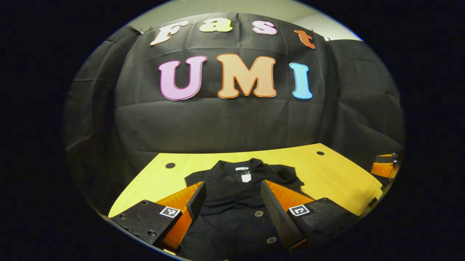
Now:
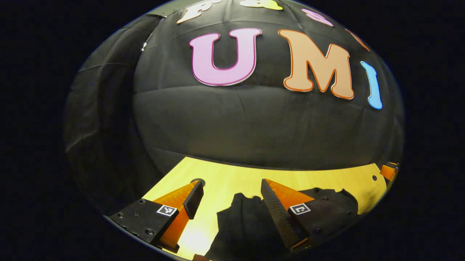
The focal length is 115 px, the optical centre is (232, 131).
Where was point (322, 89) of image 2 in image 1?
[246, 94]
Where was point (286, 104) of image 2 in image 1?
[221, 108]
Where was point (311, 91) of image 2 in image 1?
[238, 96]
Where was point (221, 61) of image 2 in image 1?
[180, 83]
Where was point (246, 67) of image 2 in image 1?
[195, 87]
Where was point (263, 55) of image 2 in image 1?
[207, 76]
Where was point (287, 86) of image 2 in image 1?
[220, 96]
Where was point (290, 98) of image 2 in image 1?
[224, 103]
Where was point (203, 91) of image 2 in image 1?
[168, 104]
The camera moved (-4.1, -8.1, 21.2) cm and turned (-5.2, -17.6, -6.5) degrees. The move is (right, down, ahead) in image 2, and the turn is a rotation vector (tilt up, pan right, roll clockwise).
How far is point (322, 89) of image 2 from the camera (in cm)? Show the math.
In image 1: (246, 94)
Lens distortion: too large to triangulate
Depth ≈ 27.2 cm
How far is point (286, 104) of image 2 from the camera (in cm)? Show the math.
In image 1: (221, 108)
Lens distortion: too large to triangulate
Depth ≈ 33.3 cm
